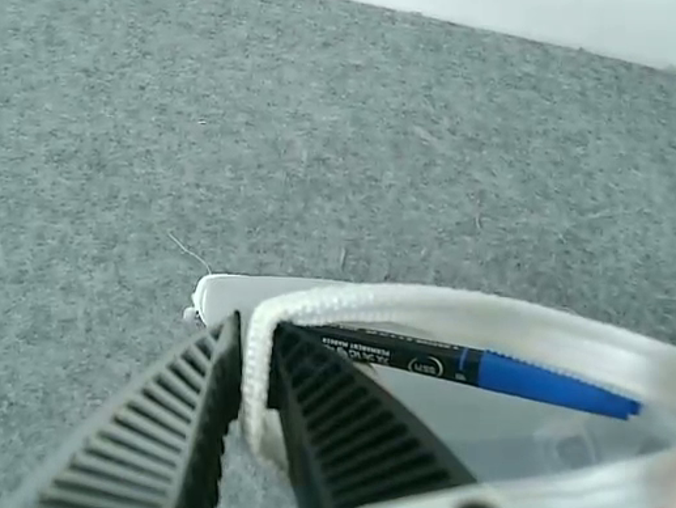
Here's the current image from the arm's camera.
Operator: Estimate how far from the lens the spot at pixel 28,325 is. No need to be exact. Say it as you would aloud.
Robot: twenty-eight centimetres
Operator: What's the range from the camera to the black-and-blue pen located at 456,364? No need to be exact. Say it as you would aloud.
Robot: fifteen centimetres
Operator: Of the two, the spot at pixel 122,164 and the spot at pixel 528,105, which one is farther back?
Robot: the spot at pixel 528,105
